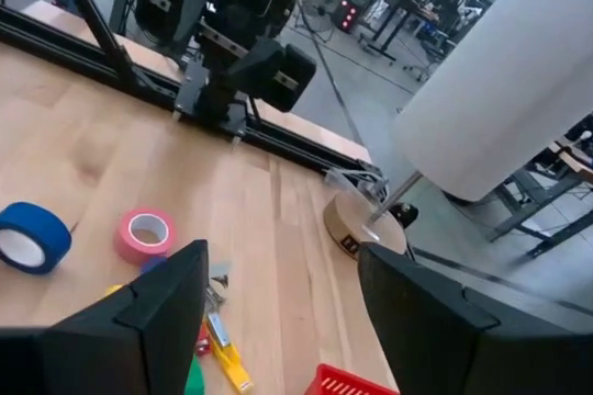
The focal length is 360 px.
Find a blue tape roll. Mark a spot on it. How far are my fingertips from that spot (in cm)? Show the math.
Where the fingertips would meet: at (286, 256), depth ≈ 10.9 cm
Blue tape roll: at (26, 234), depth ≈ 27.7 cm
Ahead = object depth - fingertip depth = 27.7 - 10.9 = 16.8 cm
Right of the fingertips ≈ -18.7 cm
Down from the fingertips ≈ 1.1 cm
Total distance = √(ahead² + right² + down²) = √(16.8² + (-18.7)² + 1.1²) = 25.2 cm
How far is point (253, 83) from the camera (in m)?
0.345
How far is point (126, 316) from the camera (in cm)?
6.1
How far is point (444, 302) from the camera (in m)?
0.067
